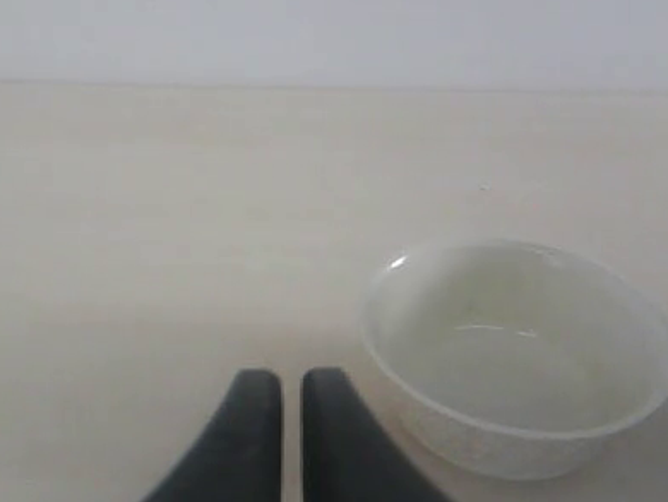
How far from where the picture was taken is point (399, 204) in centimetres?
53.2

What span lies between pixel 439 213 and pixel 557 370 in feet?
0.488

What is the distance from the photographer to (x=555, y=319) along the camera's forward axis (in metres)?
0.414

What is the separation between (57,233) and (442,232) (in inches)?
8.95

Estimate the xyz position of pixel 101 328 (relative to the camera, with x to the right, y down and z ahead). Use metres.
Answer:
(-0.116, 0.039, 0.418)

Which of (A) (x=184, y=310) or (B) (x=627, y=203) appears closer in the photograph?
(A) (x=184, y=310)

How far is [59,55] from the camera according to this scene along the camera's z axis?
2.154 ft

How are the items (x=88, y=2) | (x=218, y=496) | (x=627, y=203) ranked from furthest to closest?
1. (x=88, y=2)
2. (x=627, y=203)
3. (x=218, y=496)

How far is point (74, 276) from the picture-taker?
453 millimetres

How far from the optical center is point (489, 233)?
0.502 meters

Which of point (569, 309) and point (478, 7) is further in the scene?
point (478, 7)

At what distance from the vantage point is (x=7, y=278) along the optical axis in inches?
17.68

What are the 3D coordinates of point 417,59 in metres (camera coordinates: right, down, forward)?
(0.065, -0.151, 0.664)

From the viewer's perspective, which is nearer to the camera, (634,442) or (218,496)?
(218,496)

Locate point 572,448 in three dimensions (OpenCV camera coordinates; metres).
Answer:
(0.091, 0.075, 0.328)

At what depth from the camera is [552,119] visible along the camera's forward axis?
2.104 ft

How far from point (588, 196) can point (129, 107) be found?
339mm

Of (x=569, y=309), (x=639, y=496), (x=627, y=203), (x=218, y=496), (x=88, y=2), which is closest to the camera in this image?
(x=218, y=496)

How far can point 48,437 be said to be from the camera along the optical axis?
357 mm

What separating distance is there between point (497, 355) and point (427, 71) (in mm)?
325

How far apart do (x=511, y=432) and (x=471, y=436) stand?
1.6 centimetres

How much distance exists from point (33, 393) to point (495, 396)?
209 millimetres

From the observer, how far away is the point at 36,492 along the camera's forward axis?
335 mm
